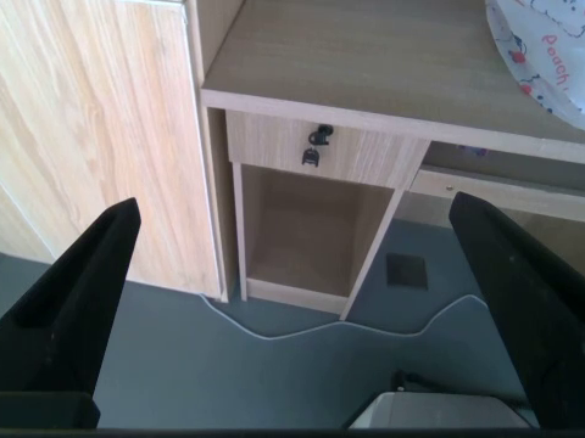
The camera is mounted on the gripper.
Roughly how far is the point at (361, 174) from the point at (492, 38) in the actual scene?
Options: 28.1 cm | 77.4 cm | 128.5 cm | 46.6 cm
28.1 cm
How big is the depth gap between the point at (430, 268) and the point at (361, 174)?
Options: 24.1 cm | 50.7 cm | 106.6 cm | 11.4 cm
50.7 cm
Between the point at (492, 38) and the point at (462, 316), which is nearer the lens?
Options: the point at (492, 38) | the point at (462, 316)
the point at (492, 38)
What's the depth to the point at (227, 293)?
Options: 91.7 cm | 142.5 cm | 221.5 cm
91.7 cm
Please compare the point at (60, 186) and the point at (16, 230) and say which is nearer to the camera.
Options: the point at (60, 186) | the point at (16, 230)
the point at (60, 186)
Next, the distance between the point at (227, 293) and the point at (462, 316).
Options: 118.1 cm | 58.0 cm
58.0 cm
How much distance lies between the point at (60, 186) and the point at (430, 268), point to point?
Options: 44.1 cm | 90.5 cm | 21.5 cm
90.5 cm
